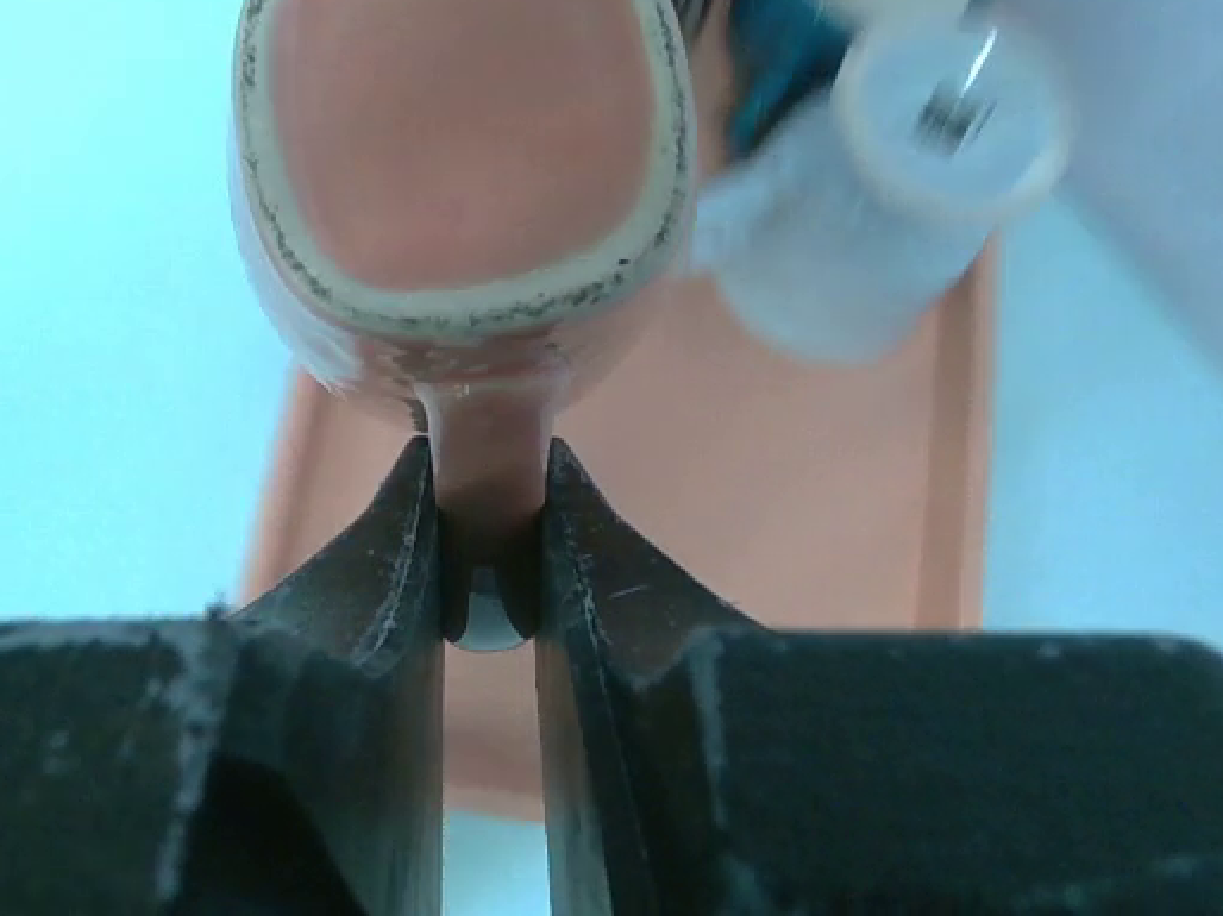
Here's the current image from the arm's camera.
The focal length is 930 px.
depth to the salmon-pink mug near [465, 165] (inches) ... 3.8
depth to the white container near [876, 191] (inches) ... 9.6
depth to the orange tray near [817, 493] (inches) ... 12.4
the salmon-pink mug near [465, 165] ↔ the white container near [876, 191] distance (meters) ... 0.183
